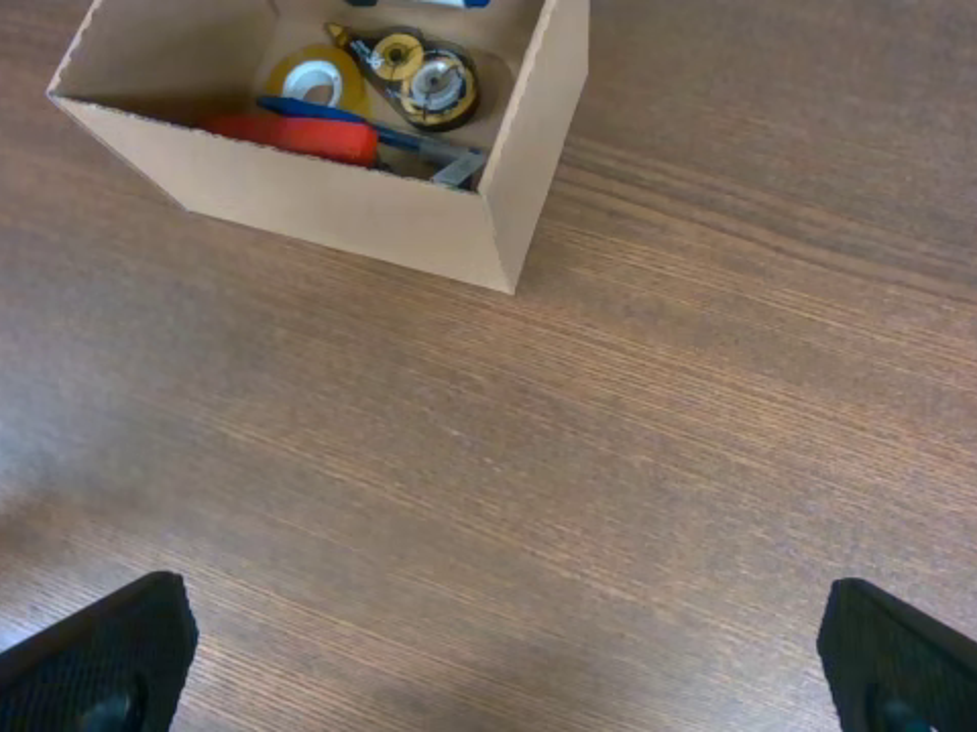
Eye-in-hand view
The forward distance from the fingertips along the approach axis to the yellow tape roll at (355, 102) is 0.31 metres.
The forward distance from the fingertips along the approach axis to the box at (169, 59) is 0.28 metres.
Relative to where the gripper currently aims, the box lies 0.17 metres to the left and 0.07 metres up.
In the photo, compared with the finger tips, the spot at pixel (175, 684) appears lower.
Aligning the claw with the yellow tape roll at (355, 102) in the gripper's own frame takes 0.09 metres to the left and 0.05 metres up.
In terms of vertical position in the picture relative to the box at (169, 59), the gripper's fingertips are further down.
